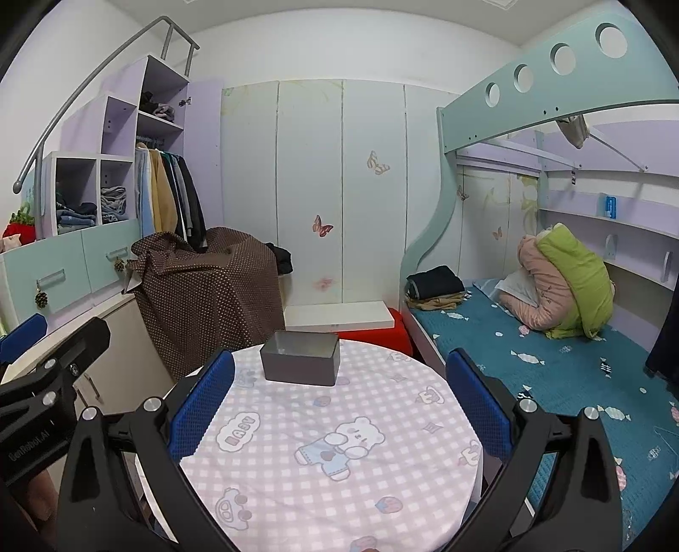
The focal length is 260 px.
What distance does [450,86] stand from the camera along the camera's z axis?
1312mm

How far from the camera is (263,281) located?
1.11m

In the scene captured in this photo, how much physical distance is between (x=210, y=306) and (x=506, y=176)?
75.98 inches

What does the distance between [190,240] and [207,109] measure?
2.737 ft

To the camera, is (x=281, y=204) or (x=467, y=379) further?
(x=281, y=204)

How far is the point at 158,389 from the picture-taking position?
0.88m

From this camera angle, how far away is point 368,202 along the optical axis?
60.03 inches

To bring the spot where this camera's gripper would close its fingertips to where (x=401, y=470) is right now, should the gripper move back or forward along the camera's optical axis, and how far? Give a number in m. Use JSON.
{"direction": "forward", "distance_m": 0.144}

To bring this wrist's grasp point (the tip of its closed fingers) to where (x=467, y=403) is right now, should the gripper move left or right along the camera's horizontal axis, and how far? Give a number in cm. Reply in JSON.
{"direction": "right", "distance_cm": 4.8}

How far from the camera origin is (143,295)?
0.84m

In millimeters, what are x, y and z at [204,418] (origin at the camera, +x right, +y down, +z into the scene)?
(-49, 52, 77)

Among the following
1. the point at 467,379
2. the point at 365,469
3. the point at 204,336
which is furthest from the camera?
the point at 204,336

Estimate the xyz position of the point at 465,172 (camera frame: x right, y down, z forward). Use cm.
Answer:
(82.5, -68.0, 147.3)

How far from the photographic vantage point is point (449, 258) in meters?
1.63

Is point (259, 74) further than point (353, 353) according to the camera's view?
Yes

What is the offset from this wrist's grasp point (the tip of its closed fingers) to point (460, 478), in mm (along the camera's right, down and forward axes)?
(157, 228, 110)

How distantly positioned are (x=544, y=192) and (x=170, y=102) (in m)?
2.72

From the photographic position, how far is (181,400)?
6.9cm

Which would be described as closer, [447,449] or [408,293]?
[447,449]

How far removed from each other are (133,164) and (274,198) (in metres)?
0.86

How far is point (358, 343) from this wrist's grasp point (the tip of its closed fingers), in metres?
0.50

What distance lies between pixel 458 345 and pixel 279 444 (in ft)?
3.09

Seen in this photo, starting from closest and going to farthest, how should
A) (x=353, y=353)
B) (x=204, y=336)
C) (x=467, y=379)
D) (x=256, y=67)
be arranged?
(x=467, y=379), (x=353, y=353), (x=204, y=336), (x=256, y=67)

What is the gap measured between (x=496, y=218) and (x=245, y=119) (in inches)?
70.05

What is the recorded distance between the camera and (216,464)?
27.4cm

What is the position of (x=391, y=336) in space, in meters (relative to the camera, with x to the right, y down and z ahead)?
(0.286, 0.327, 1.380)

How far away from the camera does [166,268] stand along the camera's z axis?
2.752ft
